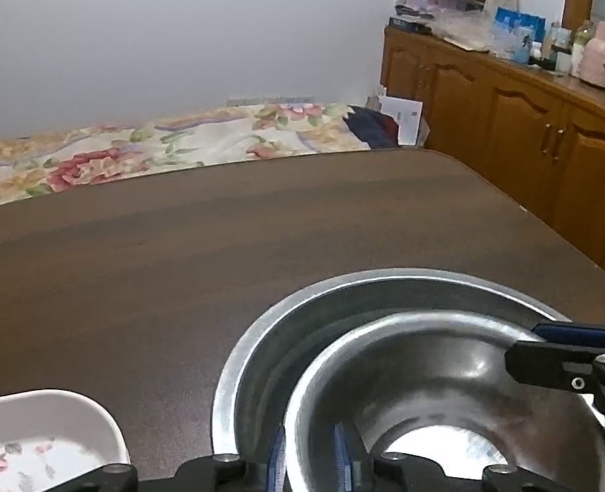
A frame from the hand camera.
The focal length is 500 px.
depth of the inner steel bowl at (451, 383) about 19.4 cm
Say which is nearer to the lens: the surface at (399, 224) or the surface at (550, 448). the surface at (550, 448)
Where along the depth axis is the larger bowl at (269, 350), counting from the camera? about 17.1 cm
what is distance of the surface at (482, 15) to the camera about 182.9 cm
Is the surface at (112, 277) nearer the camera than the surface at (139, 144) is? yes
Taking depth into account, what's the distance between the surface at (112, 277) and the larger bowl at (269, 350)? about 16.7 cm
